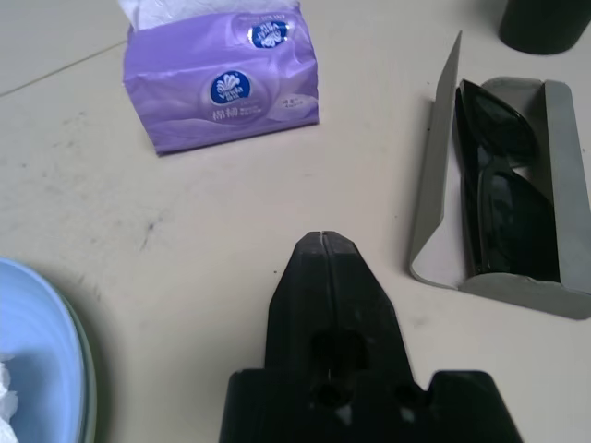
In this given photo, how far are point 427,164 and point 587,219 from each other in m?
0.081

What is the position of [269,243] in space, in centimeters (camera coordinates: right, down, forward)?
(-1.5, 1.1, 20.7)

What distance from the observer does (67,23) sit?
377 millimetres

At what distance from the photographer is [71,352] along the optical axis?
15.2 centimetres

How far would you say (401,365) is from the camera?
0.232ft

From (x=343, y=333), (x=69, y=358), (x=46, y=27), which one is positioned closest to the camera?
(x=343, y=333)

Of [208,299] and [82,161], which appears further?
[82,161]

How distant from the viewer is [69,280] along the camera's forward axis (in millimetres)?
203

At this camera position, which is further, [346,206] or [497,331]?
[346,206]

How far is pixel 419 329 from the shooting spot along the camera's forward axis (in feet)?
0.564

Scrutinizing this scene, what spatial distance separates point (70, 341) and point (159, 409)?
49 mm

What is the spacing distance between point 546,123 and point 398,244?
113mm

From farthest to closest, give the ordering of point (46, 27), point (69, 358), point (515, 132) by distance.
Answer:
point (46, 27) > point (515, 132) > point (69, 358)

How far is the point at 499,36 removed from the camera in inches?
11.99

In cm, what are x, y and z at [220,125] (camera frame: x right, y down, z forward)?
(-5.0, -6.4, 24.0)

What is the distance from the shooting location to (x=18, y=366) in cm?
15.8

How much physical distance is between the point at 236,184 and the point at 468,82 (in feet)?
0.539

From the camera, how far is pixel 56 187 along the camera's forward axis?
24.5 cm

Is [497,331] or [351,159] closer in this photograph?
[497,331]

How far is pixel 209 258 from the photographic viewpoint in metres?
0.204

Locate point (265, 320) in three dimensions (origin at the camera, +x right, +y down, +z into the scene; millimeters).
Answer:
(-15, 49, 181)

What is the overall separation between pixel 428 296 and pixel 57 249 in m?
0.213

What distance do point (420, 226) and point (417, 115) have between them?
0.110 metres
